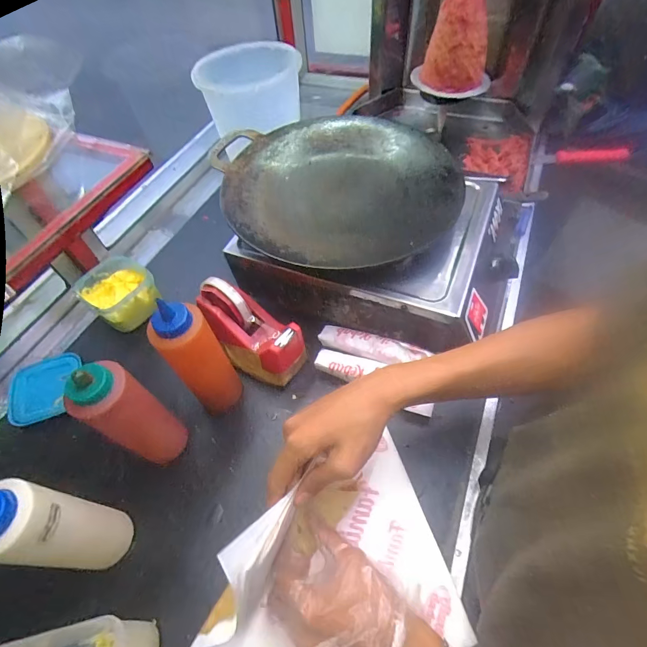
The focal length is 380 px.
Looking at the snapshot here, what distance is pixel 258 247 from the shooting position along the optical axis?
0.467 meters

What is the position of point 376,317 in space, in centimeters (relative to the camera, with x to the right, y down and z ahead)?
(7.2, -0.8, 50.6)

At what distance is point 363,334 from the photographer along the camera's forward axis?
1.718 feet

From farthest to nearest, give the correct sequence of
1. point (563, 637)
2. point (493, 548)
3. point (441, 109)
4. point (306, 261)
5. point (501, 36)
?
point (441, 109)
point (501, 36)
point (306, 261)
point (493, 548)
point (563, 637)

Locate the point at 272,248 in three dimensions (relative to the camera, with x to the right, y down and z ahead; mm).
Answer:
(-63, -92, 464)

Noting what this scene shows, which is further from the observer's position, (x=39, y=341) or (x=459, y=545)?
(x=39, y=341)

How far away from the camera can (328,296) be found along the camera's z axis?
518 millimetres

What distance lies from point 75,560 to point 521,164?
0.825m

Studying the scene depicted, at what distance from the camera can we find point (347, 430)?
1.162 ft

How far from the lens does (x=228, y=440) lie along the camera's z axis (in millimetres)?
503

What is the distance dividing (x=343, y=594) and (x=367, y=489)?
4.81 inches

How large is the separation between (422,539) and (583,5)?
0.980 metres

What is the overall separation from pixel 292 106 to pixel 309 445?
803 mm

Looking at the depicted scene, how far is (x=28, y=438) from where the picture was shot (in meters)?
0.525

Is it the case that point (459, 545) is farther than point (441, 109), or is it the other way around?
point (441, 109)

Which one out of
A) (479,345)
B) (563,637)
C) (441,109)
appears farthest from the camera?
(441,109)

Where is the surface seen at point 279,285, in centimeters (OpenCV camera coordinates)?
(-6.2, -5.4, 53.6)

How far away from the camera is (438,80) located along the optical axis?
0.676 m

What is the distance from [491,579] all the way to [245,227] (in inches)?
17.64

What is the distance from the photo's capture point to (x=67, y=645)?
0.377 metres

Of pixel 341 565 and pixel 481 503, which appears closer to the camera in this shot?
pixel 341 565

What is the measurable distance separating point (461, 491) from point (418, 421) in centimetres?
9.3

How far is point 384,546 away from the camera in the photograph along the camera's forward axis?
1.346 feet
